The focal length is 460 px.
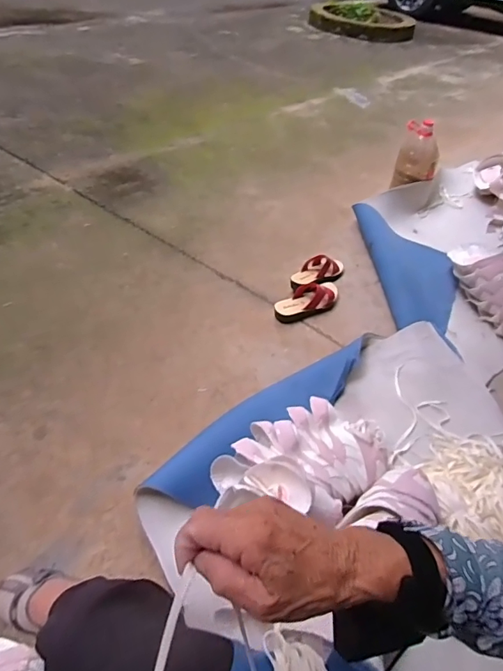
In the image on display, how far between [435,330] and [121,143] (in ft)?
5.882

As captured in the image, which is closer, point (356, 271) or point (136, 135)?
point (356, 271)

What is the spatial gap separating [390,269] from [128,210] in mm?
1015

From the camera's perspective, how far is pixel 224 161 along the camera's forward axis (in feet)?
6.937

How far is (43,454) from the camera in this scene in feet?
3.359

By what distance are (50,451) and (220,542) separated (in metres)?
0.828

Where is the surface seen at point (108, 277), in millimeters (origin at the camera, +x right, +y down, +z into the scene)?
(-433, -186, 1445)

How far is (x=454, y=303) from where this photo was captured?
145.8cm

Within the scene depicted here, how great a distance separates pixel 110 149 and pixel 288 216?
1.028m

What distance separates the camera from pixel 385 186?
2027 millimetres

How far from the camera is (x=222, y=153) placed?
7.041ft

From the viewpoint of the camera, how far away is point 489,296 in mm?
1371

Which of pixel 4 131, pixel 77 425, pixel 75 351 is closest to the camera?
pixel 77 425

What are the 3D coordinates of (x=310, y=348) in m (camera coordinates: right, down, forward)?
(0.168, 0.032, 1.265)

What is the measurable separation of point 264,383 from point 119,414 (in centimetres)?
35.3

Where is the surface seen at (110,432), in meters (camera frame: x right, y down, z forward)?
(-0.302, 0.206, 1.053)

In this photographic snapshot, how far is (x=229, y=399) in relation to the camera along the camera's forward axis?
117.1 cm

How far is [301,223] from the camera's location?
1719 mm

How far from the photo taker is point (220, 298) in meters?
1.429

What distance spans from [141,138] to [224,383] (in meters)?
1.684

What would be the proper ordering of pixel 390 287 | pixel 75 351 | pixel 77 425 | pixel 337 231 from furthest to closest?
pixel 337 231 → pixel 390 287 → pixel 75 351 → pixel 77 425

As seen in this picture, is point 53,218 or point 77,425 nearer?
point 77,425

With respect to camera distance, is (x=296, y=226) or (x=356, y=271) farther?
(x=296, y=226)
